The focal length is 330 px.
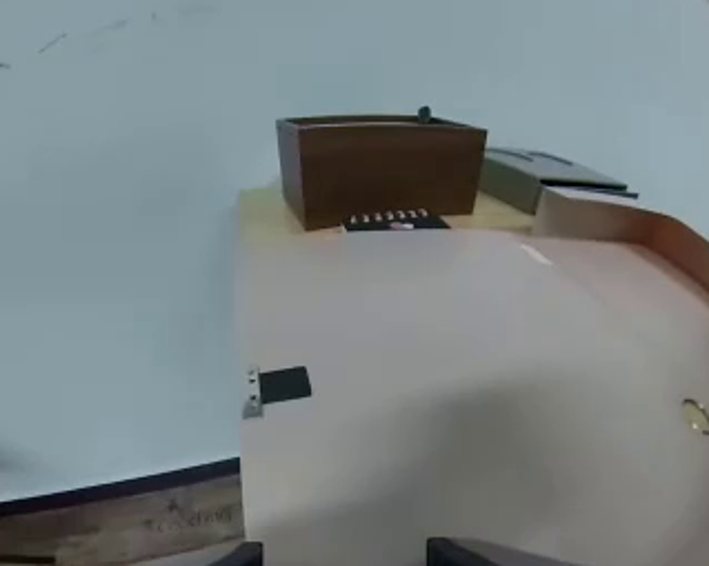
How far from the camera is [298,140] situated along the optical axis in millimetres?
313

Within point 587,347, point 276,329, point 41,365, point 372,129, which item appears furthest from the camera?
point 41,365

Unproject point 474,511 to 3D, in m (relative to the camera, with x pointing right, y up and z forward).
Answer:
(0.042, -0.076, 0.092)

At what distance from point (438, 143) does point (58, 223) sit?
0.533 metres

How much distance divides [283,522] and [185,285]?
1.703 feet

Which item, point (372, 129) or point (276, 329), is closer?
point (276, 329)

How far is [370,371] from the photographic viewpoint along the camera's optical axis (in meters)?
0.160

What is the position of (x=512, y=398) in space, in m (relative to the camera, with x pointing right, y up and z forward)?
(0.068, -0.046, 0.128)

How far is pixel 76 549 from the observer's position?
56.3 cm

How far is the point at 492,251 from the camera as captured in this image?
0.297 m

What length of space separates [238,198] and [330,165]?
8.97 inches

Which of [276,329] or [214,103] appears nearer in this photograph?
[276,329]

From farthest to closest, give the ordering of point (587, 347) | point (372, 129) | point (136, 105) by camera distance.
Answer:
point (136, 105) → point (372, 129) → point (587, 347)

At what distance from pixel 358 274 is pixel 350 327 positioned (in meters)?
0.067

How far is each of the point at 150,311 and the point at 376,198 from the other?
431mm

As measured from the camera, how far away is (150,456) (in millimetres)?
653

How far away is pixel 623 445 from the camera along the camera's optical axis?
4.70 inches

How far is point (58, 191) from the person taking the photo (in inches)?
16.15

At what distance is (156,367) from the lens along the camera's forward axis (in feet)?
1.894

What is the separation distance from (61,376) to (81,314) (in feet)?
0.520

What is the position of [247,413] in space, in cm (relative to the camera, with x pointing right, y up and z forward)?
(-4.8, -5.7, 13.7)

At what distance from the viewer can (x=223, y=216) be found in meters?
0.513

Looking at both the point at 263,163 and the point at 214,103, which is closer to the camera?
the point at 214,103
